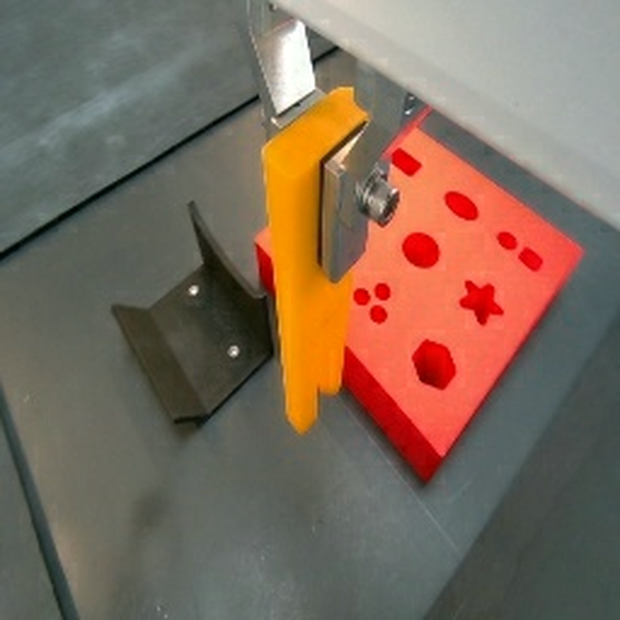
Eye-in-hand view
Of pixel x=328, y=146 and pixel x=115, y=85, the more distant from the viewpoint is pixel x=115, y=85.
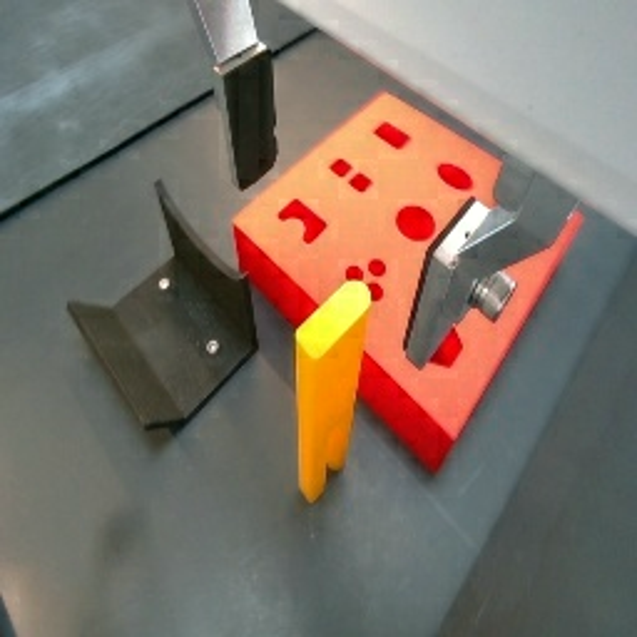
Of pixel x=100, y=466 and pixel x=265, y=319, the more distant from the viewpoint is pixel x=265, y=319.
